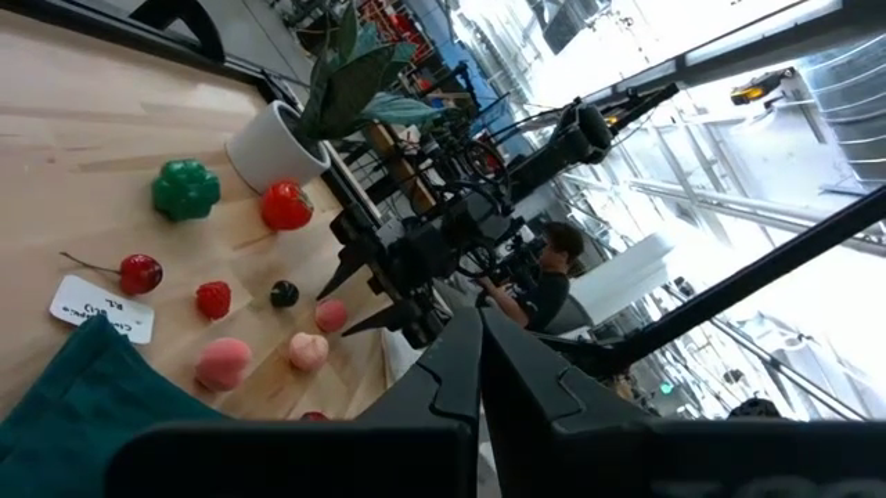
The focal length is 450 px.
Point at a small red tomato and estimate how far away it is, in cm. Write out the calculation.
Pixel: (213, 292)
Opposite edges: (213, 282), (213, 318)
Size in the image = 318 - 282 = 36 px
True size ≈ 2.6 cm
Depth = focal length · true size / size in the image = 450 · 2.6 / 36 = 32.5 cm
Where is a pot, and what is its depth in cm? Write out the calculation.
Pixel: (274, 154)
Opposite edges: (251, 121), (300, 185)
Size in the image = √((300 - 251)² + (185 - 121)²) = 81 px
True size ≈ 8.7 cm
Depth = focal length · true size / size in the image = 450 · 8.7 / 81 = 48.3 cm
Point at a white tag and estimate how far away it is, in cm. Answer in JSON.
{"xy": [80, 299], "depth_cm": 24.6}
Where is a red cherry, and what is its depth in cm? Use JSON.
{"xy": [140, 271], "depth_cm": 27.4}
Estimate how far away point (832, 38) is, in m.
1.753
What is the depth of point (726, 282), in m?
0.709
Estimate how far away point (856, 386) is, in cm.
315.2
